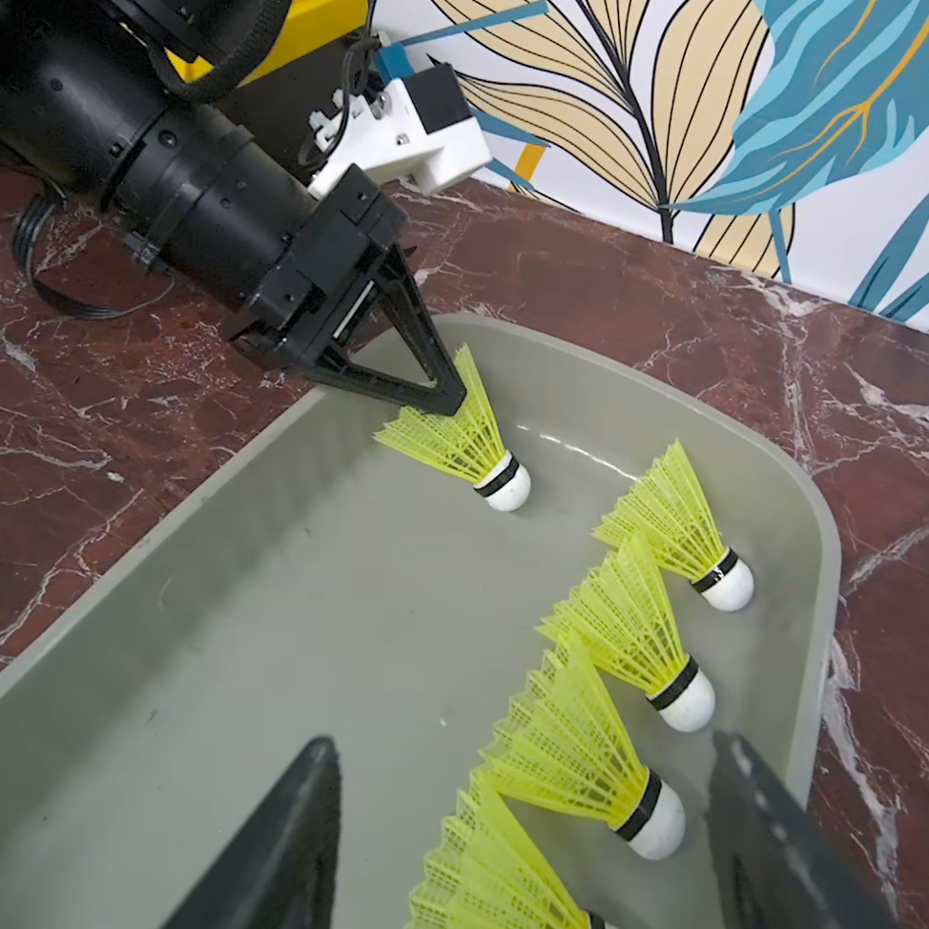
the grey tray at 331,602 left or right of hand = left
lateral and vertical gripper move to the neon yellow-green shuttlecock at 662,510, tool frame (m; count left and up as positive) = [-0.066, -0.095]
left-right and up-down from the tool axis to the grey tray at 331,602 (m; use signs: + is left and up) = [0.096, -0.134]
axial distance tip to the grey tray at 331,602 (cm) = 17.7
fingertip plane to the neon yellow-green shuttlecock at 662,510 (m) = 0.195
